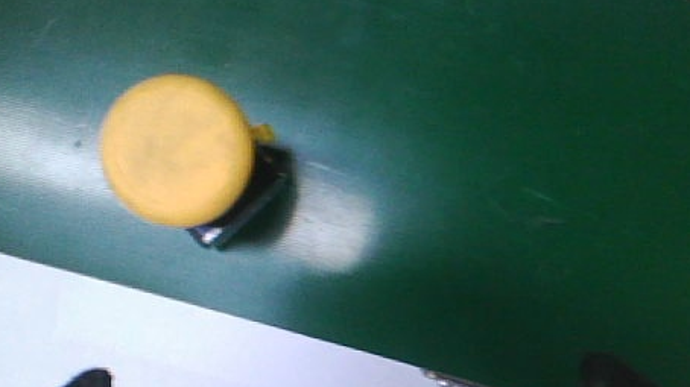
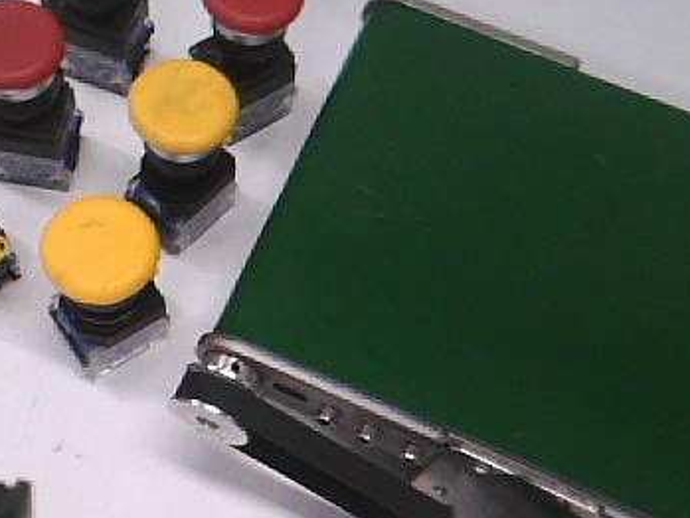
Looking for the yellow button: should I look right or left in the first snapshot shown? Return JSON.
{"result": "left"}

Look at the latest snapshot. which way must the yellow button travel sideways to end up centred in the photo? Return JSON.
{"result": "right"}

